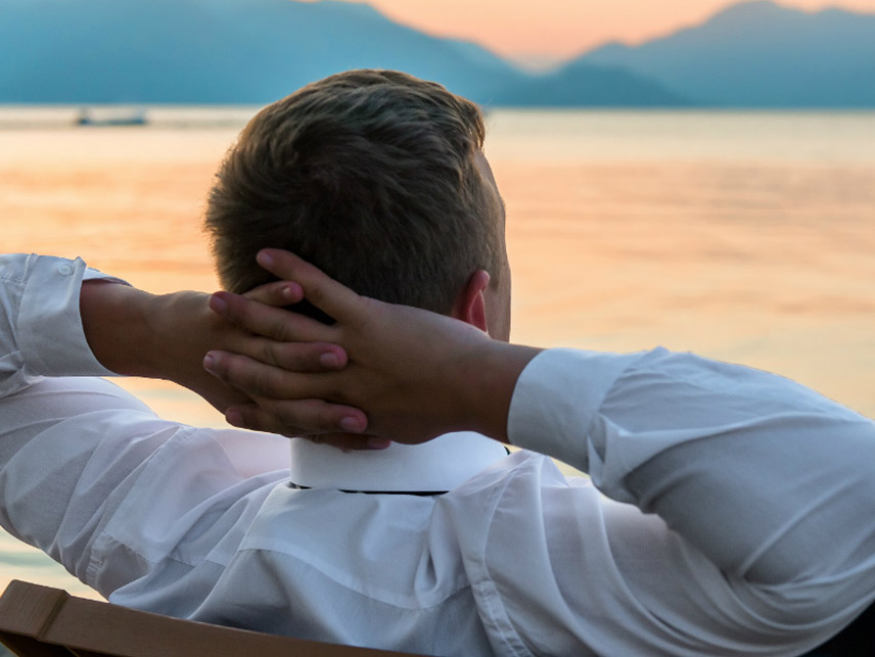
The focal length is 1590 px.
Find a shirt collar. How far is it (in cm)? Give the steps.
Position in the image: (396, 464)
Edges: (291, 470), (506, 454)
Size in pixels = √((506 − 291)² + (470 − 454)²) = 216 px
True size ≈ 14.6 cm
Depth = focal length × true size / size in pixels = 1590 × 14.6 / 216 = 107.5 cm
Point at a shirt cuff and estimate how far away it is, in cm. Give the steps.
Position in the image: (562, 402)
Edges: (526, 449), (599, 353)
Size in pixels = √((599 − 526)² + (449 − 353)²) = 121 px
True size ≈ 6.9 cm
Depth = focal length × true size / size in pixels = 1590 × 6.9 / 121 = 90.7 cm
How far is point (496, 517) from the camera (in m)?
0.994
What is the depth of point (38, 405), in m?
1.165
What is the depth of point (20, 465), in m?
1.141
